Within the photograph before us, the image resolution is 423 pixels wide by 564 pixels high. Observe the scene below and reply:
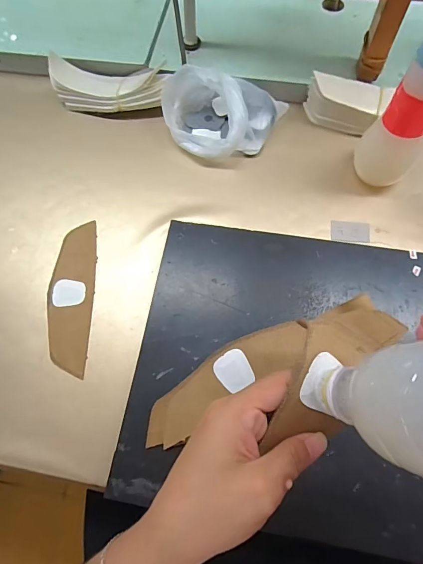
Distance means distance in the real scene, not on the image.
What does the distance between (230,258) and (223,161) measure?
158mm

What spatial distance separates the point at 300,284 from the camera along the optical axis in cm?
41.2

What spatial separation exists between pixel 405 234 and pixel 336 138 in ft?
0.533

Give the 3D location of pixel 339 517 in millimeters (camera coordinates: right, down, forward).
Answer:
(116, 212, 329)

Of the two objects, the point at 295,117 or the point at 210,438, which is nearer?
the point at 210,438

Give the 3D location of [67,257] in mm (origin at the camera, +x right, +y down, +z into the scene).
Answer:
(-181, -31, 455)

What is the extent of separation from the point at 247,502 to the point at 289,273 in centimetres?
27.0

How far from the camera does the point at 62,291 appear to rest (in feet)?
1.436

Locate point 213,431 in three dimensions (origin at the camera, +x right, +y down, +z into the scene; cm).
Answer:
(0.1, 8.4, 20.5)

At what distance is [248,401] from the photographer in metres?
0.211

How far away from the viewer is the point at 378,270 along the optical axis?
1.353 feet

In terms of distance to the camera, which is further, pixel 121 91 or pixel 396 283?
pixel 121 91

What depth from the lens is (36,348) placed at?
418 millimetres

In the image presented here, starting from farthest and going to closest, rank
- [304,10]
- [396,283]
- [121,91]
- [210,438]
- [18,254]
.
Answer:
[304,10] → [121,91] → [18,254] → [396,283] → [210,438]

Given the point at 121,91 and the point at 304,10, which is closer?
the point at 121,91

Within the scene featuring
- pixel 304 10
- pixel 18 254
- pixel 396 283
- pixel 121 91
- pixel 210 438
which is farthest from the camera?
pixel 304 10

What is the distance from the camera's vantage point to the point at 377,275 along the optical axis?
16.16 inches

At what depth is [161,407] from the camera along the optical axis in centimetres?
36.5

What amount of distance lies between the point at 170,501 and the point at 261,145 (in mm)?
436

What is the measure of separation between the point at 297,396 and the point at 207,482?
0.070 meters

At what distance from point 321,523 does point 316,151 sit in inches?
17.03

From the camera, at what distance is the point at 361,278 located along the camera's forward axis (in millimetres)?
410

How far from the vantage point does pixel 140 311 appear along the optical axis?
0.429m
